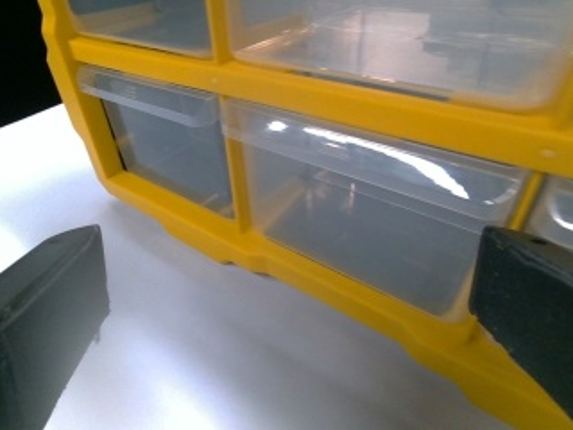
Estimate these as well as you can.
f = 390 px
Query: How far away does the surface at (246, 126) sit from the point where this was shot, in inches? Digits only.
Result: 6.5
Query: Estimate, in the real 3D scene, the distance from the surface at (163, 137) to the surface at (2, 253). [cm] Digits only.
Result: 14.3
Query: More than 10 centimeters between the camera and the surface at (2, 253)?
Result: Yes.
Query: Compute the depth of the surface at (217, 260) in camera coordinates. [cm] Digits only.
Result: 23.5
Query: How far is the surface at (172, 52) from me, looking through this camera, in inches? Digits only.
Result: 7.1
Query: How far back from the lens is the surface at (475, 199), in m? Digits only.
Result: 0.123
